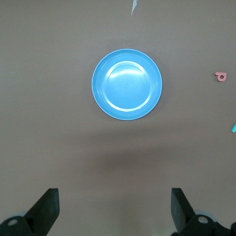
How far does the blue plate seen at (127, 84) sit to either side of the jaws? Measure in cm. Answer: Right 0.7cm
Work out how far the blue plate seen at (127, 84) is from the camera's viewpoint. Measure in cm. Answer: 55.2cm
